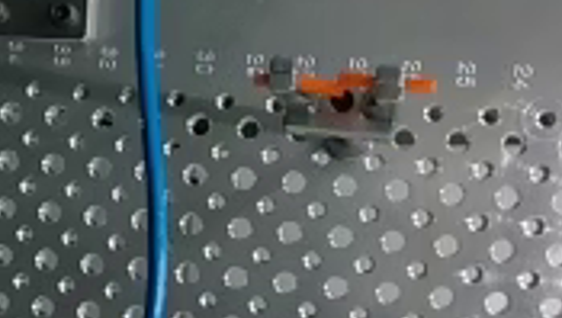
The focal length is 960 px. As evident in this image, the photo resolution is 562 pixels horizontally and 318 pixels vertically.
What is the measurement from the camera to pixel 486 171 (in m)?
0.384

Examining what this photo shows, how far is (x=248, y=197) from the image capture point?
388 millimetres

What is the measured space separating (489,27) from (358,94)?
16.5 centimetres

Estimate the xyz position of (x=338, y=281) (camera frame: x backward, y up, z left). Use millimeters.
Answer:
(-385, -48, -23)

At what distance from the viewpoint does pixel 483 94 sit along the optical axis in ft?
1.259

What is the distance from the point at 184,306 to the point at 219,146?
6.7 cm

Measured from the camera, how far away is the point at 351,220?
0.384 metres

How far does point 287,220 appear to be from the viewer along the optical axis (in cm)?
38.6

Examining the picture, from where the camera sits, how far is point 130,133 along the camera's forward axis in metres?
0.393

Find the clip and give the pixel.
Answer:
(342, 101)

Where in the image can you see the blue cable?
[155, 171]

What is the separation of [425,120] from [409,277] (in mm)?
61

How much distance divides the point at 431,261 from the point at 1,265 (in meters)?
0.175

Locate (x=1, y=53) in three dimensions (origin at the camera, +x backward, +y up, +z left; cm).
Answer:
(-39.8, 4.5, 11.6)

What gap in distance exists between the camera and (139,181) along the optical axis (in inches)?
15.41

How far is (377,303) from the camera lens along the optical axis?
0.382 meters
